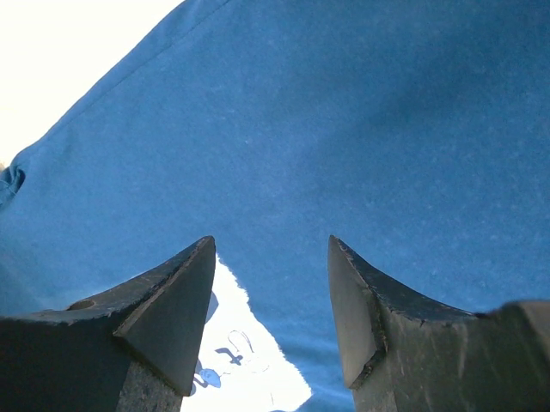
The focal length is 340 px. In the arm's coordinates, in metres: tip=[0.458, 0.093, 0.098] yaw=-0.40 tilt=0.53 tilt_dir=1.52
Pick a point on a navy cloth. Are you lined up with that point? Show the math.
Navy cloth: pixel (273, 126)
Spot straight below the gripper: (299, 187)
Offset right in the image: about -0.017 m
Offset up in the image: about 0.040 m
Image right, in the arm's axes = (cos(yaw), sin(yaw)) = (cos(-0.40), sin(-0.40)) = (0.921, -0.389)
Image up, in the arm's axes = (-sin(yaw), cos(yaw)) = (0.389, 0.921)
Move = offset right * image right + offset up * image up = -0.017 * (0.921, -0.389) + 0.040 * (0.389, 0.921) = (0.000, 0.043) m
New position = tip + move = (0.458, 0.093) + (0.000, 0.043) = (0.458, 0.136) m
Length of the move = sqrt(0.000^2 + 0.043^2) = 0.043 m
Lined up (within 0.02 m)? 0.043 >= 0.02, so no
